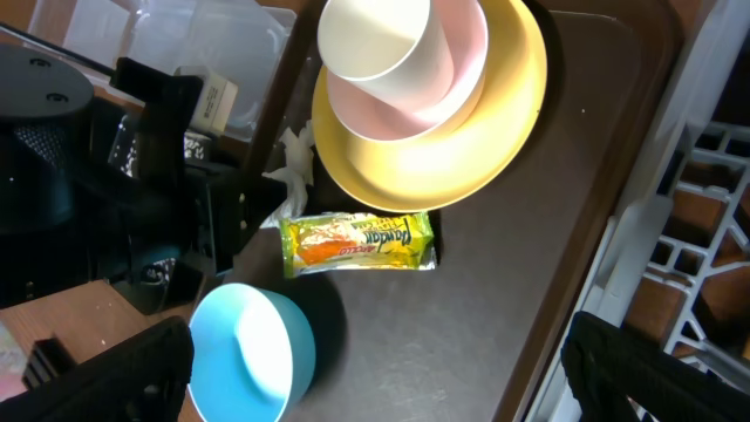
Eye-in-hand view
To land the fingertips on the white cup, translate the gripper 5 mm right, 72 mm up and 182 mm forward.
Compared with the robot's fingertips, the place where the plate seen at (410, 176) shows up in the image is higher.
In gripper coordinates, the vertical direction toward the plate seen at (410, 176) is down.
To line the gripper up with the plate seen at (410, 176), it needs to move 29 mm right.
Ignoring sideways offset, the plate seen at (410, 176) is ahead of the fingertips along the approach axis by 208 mm.
